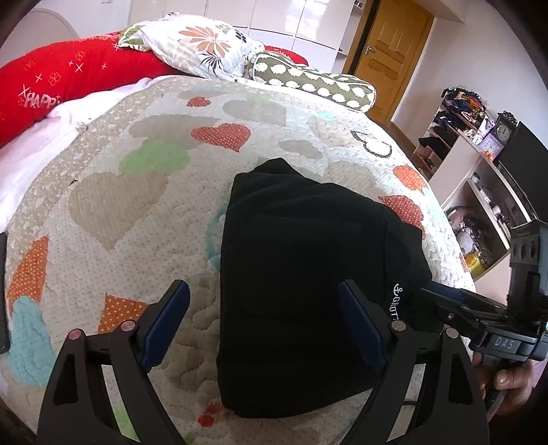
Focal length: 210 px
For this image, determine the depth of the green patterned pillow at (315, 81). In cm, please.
51.4 cm, roughly.
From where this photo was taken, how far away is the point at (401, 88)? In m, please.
Depth: 2.010 m.
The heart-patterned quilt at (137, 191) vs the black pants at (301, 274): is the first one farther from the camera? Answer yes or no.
yes
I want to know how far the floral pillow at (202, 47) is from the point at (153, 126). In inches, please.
It's about 14.8 in.
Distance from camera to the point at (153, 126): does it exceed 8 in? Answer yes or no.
yes
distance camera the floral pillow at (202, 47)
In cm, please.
It's 42.7 cm away.
